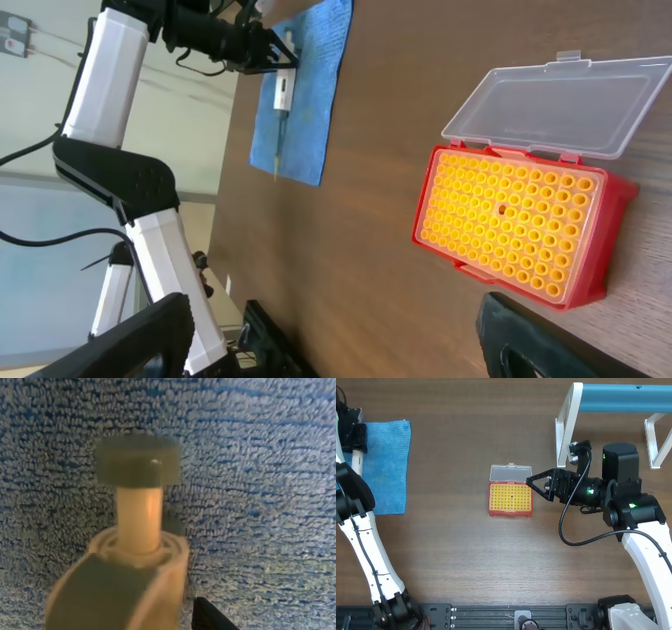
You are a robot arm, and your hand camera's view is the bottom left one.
gripper centering move for the cloth at column 304, row 470 (centimeters) = right: 5, up: 5
fingertip plane to the cloth at column 304, row 470 (centimeters) = 1
